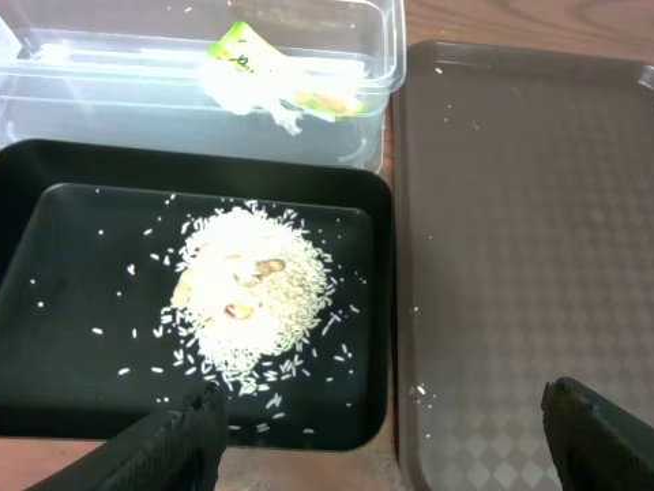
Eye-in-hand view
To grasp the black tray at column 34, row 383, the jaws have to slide left.
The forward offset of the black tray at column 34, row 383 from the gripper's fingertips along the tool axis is 135 millimeters.
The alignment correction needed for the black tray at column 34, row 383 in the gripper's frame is 215 millimeters left and 124 millimeters down.
